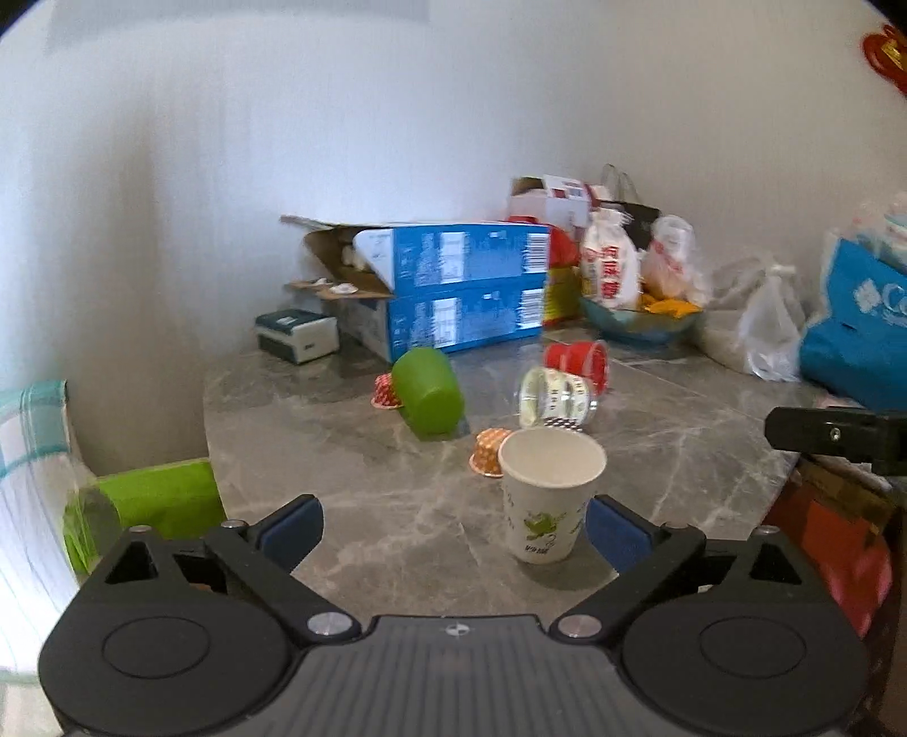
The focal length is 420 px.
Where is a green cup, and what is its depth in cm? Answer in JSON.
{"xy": [426, 387], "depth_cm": 42.7}
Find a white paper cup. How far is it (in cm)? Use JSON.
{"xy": [552, 469], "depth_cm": 28.9}
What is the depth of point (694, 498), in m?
0.334
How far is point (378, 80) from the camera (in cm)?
66.1
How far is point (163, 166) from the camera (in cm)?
50.7
